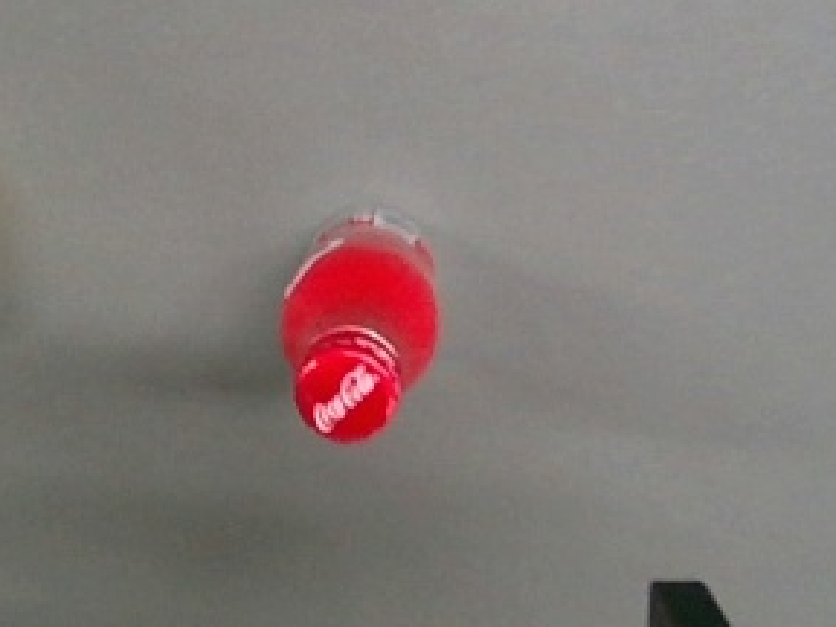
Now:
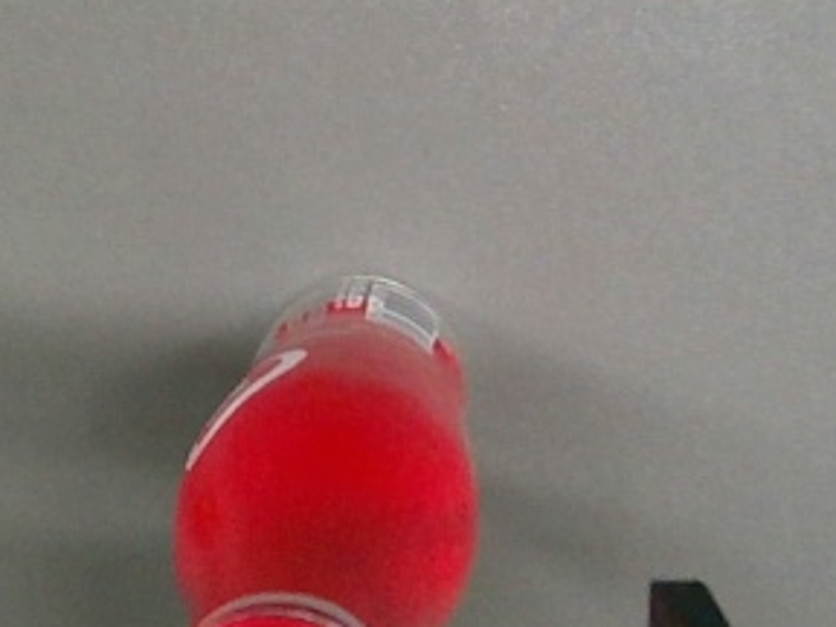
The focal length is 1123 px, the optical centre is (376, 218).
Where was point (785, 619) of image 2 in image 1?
[644, 418]
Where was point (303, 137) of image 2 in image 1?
[326, 120]
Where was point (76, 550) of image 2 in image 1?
[190, 389]
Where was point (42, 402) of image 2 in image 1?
[165, 294]
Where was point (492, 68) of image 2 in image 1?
[443, 73]
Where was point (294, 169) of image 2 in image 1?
[321, 141]
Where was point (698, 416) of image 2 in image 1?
[582, 289]
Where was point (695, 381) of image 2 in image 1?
[579, 267]
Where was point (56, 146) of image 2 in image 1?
[170, 131]
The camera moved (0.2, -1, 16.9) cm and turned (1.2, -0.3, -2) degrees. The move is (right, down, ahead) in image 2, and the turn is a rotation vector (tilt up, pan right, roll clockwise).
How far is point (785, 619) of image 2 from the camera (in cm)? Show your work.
In image 1: (644, 418)
Lens distortion: small
With the camera's turn undone = (644, 418) rotated by (-1.2, 0.3, 2) degrees = (644, 452)
Parallax in y = 452 - 619 = -167 px
Pixels from centre = 452 - 218 = 234 px
Depth = (focal length * move down - pixels from centre * move ahead) / parallax = (1123 * (-1) - 234 * 16.9) / (-167) = (-1123 - 3954.6) / (-167) = -5077.6 / (-167) = 30.4 cm
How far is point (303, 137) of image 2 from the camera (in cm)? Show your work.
In image 1: (326, 120)
Lens distortion: small
With the camera's turn undone = (326, 120) rotated by (-1.2, 0.3, 2) degrees = (335, 142)
Parallax in x = 335 - 303 = 32 px
Pixels from centre = 335 - 376 = -41 px
Depth = (focal length * move right - pixels from centre * move ahead) / parallax = (1123 * 0.2 - (-41) * 16.9) / 32 = (224.6 - (-692.9)) / 32 = 917.5 / 32 = 28.7 cm
